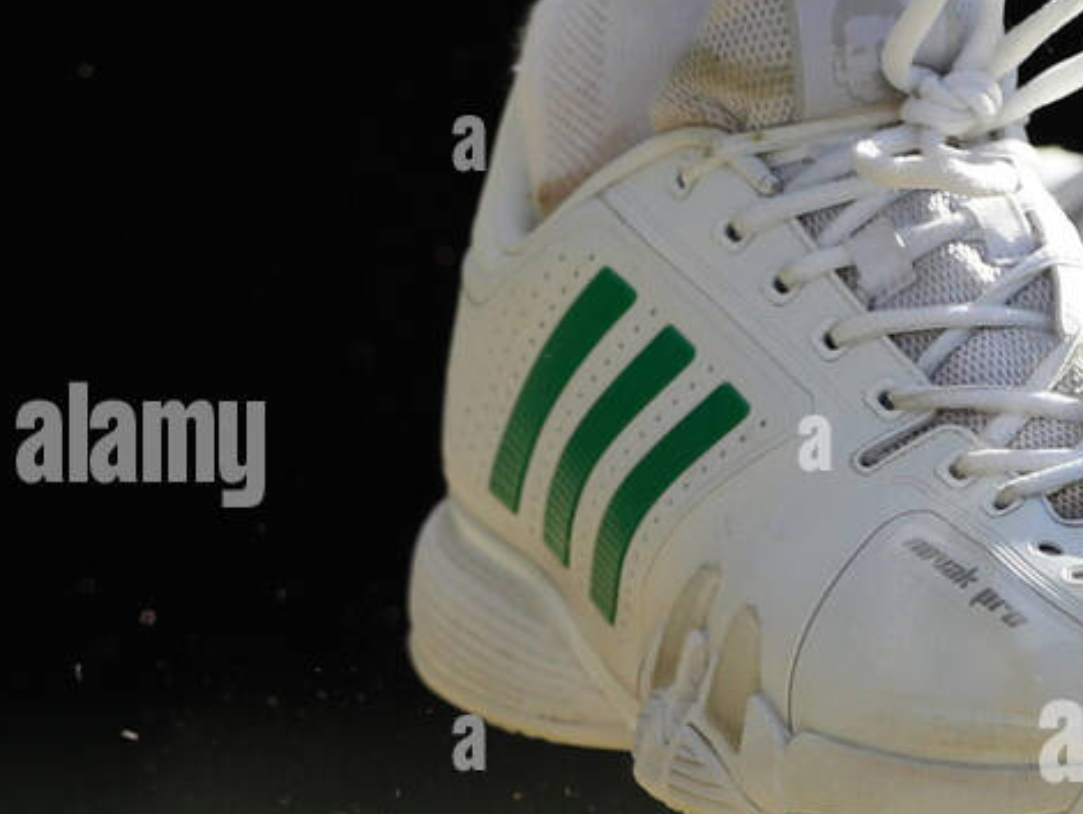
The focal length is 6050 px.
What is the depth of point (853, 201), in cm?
116.4
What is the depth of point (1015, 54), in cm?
118.6
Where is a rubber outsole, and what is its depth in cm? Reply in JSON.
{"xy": [690, 769], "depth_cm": 113.7}
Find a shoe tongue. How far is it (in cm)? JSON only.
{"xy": [807, 31], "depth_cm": 116.4}
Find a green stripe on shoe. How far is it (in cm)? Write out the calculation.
Position in the image: (556, 379)
Edges: (491, 492), (614, 275)
Size in pixels = sqrt((614 - 491)^2 + (492 - 275)^2) = 249 px
Actual size: about 4.9 cm
Depth = focal length * actual size / size in pixels = 6050 * 4.9 / 249 = 119.1 cm
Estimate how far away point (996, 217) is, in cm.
116.8
